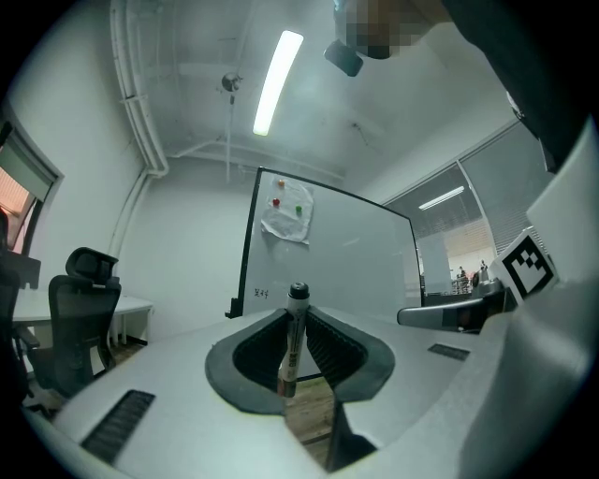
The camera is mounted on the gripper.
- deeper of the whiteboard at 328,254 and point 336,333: the whiteboard at 328,254
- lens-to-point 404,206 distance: 1.71m
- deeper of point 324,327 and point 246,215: point 246,215
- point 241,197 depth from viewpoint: 2.39m
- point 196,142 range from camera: 1.91m
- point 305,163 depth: 2.66m
